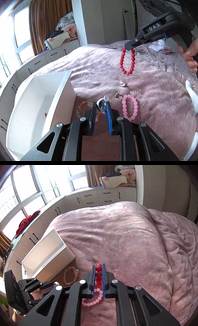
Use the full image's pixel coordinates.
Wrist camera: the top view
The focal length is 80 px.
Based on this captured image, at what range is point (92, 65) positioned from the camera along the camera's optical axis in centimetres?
37.2

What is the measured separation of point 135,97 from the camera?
230 millimetres

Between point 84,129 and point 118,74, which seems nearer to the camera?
point 84,129

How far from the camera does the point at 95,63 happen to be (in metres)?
0.377

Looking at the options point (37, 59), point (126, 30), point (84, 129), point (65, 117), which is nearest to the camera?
point (84, 129)

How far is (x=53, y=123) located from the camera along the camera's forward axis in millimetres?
105

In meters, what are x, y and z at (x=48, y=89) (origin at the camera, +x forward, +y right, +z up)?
(0.244, -0.196, -0.017)

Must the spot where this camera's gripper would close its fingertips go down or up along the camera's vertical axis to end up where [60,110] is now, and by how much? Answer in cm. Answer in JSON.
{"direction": "down", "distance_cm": 1.8}

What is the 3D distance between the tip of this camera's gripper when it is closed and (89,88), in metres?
0.157

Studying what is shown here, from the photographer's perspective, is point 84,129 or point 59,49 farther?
point 59,49

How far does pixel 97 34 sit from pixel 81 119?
4.663 ft

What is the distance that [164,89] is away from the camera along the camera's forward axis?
0.688 ft

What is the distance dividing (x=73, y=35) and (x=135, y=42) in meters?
1.558

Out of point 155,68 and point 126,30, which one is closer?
point 155,68

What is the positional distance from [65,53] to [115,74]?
133.5 cm

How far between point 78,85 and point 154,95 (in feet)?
0.942

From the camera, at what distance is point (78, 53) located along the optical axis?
50.0 centimetres

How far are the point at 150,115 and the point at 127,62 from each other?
23.8 centimetres

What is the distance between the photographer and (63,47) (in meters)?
1.185

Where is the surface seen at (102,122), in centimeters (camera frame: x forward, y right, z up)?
(18.4, 0.7, -9.6)

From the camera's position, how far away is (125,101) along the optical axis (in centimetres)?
21.8

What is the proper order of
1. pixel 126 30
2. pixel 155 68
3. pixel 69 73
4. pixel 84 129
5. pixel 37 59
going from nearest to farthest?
pixel 84 129 < pixel 69 73 < pixel 155 68 < pixel 37 59 < pixel 126 30

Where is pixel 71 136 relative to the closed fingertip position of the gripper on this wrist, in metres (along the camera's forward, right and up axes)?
(-0.082, -0.023, -0.006)

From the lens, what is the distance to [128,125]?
6.1 centimetres

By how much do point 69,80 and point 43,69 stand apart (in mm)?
396

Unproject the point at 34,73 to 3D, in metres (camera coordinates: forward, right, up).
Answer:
(0.393, -0.467, 0.082)

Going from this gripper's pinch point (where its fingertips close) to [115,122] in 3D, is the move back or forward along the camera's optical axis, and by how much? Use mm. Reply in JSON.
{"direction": "back", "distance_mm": 58}
